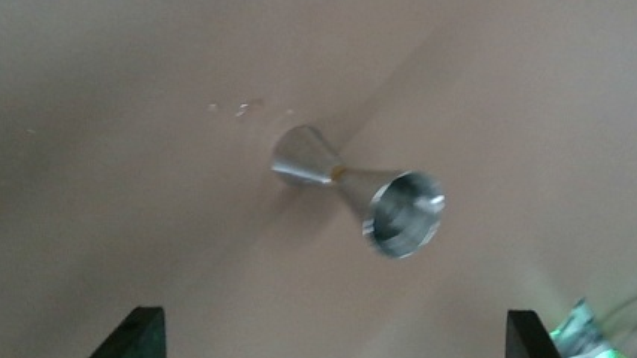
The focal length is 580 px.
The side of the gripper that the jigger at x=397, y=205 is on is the right.
